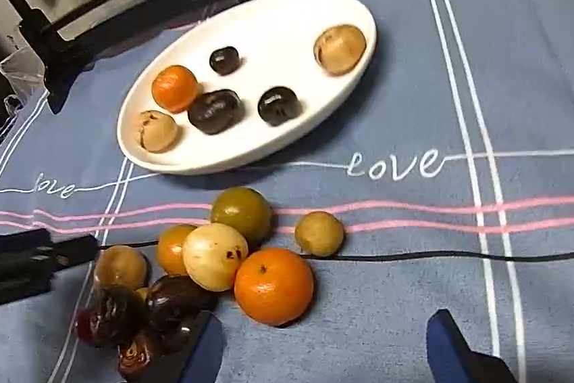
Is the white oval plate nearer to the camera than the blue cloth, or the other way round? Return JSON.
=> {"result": "blue cloth"}
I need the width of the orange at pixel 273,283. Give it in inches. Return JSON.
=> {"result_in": 1.7}
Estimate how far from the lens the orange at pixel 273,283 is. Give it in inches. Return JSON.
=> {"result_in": 8.6}
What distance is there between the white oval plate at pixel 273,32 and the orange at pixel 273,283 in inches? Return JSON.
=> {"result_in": 11.8}
